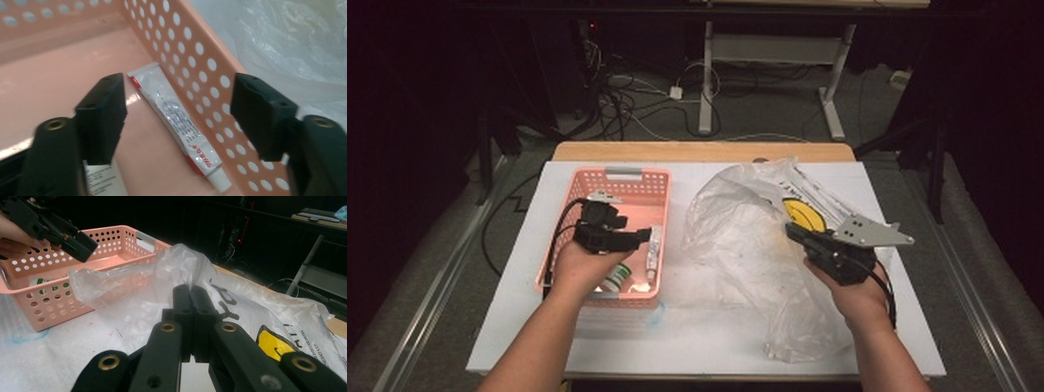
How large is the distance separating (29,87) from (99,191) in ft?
0.371

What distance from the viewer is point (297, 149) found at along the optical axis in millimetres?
73

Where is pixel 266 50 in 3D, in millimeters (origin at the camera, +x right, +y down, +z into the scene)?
(117, -59, 248)

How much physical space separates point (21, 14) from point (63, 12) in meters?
0.033

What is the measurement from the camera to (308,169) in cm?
6.7

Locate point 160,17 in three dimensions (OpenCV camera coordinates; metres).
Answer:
(-0.011, -0.067, 0.162)

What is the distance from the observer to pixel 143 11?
0.590 feet

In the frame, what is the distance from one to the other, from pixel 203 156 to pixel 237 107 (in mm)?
70

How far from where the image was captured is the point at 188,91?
175 millimetres

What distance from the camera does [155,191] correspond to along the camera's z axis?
0.155 metres

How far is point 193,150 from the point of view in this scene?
0.159 m

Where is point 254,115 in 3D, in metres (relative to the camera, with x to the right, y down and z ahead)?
(0.036, 0.008, 0.088)

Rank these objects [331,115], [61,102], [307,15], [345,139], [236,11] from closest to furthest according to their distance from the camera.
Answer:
[345,139] < [61,102] < [331,115] < [236,11] < [307,15]

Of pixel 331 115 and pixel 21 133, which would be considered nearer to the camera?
pixel 21 133

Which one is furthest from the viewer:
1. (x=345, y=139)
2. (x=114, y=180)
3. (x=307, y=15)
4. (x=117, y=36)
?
(x=307, y=15)

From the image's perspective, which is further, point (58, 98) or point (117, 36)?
point (117, 36)

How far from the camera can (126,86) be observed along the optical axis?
0.187 metres

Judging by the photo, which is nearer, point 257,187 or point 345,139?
point 345,139

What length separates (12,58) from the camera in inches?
6.76

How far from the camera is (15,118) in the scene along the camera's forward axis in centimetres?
15.4

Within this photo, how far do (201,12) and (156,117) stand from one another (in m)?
0.153

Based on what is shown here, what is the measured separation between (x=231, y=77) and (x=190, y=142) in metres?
0.065

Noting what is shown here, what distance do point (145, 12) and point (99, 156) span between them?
144 mm
